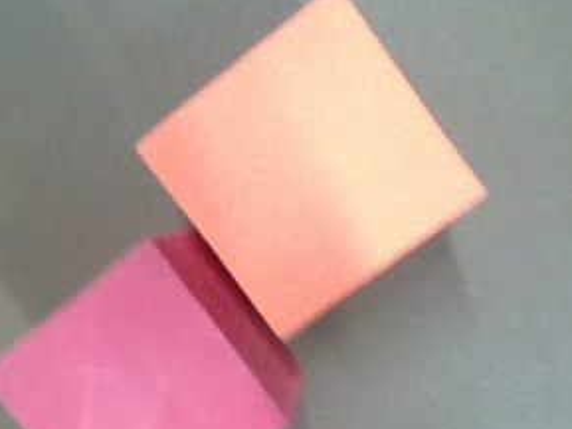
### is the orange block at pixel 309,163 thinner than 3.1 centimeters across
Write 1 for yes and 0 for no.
0

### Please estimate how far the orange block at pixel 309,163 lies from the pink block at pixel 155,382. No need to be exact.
Around 7 centimeters.

